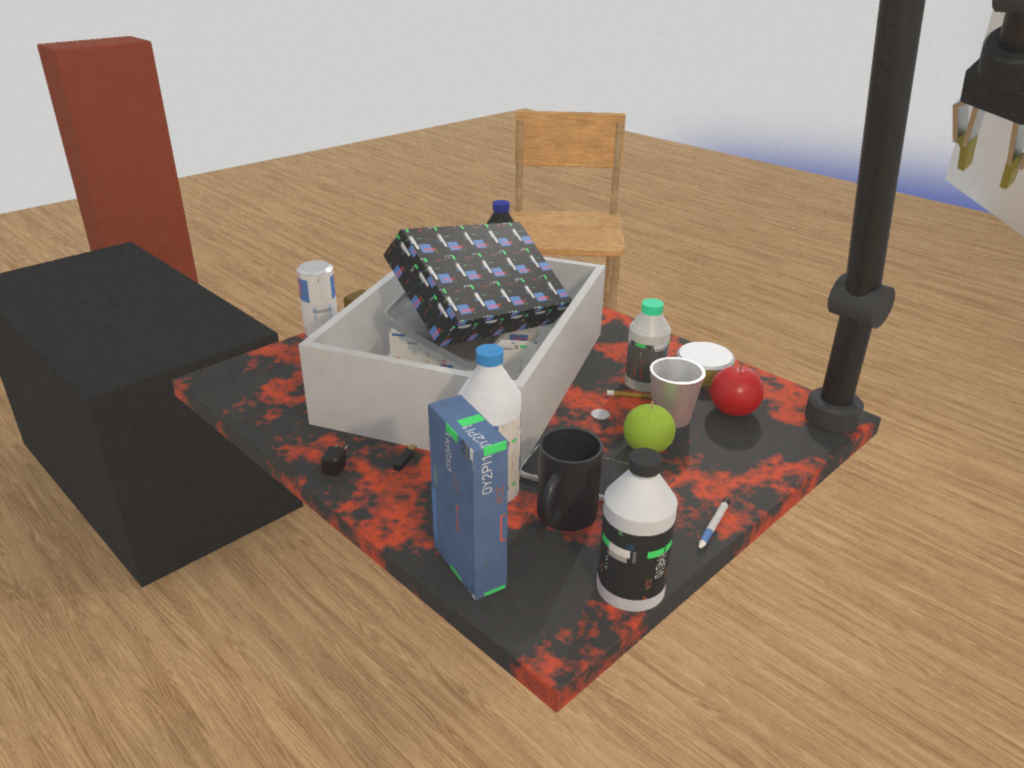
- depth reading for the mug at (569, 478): 87.8 centimeters
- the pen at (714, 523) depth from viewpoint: 91.8 centimeters
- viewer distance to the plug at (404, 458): 101.4 centimeters
